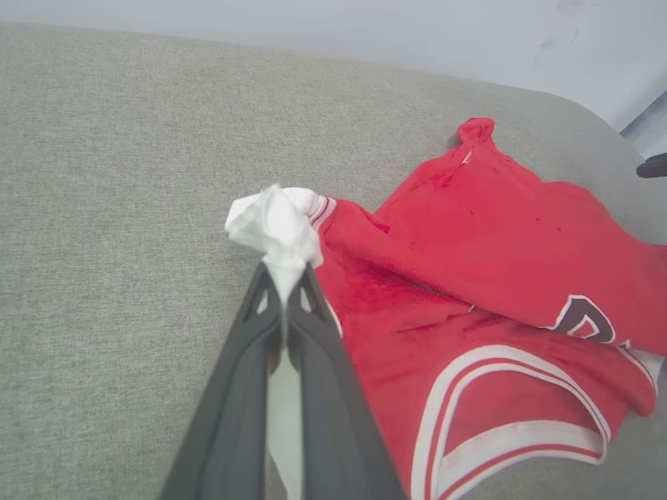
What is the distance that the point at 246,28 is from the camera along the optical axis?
55.2cm

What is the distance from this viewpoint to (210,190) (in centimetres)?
24.0

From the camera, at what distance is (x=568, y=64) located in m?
0.815

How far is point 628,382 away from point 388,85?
35.5cm

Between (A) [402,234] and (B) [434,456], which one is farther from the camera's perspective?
(A) [402,234]

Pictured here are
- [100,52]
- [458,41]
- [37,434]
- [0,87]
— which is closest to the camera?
[37,434]

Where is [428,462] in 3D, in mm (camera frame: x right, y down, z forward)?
(48, 108, 187)

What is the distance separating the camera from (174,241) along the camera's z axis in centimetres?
21.0

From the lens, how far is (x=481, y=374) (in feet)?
0.737

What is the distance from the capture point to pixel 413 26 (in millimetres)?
637

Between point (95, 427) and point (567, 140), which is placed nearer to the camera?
point (95, 427)

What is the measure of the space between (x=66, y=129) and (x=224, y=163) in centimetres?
11.5

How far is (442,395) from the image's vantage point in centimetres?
20.8

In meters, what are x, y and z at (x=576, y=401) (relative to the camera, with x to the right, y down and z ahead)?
(0.155, 0.097, 0.241)

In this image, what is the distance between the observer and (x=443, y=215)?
0.288 m

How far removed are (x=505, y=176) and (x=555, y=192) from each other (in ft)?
0.201

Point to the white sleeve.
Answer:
(278,223)

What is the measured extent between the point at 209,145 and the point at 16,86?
0.524 feet
